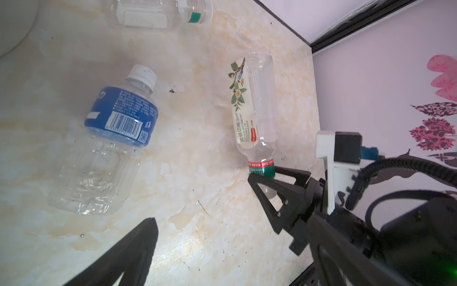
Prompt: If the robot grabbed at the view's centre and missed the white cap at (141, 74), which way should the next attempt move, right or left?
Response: left

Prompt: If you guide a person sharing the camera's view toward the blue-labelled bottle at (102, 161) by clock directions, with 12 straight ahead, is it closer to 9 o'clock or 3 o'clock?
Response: 9 o'clock

